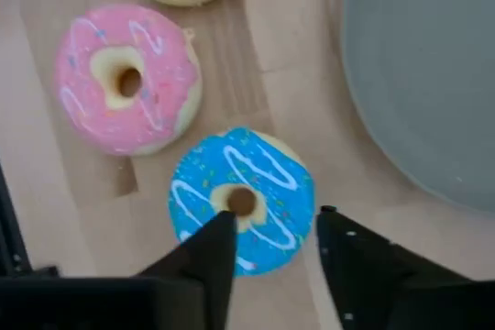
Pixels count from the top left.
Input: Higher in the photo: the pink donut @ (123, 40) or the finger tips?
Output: The pink donut @ (123, 40)
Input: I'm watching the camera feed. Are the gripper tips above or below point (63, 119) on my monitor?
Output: Below
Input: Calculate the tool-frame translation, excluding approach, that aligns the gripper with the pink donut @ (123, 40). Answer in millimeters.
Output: 76mm left, 63mm up
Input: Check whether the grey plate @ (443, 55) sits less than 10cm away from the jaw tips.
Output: No
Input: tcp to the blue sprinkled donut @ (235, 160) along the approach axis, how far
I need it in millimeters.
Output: 51mm
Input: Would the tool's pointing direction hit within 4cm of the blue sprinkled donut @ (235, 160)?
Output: Yes
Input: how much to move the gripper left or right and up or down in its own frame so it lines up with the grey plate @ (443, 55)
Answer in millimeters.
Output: 98mm right, 56mm up
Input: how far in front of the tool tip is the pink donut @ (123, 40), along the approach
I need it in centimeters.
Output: 7.0cm
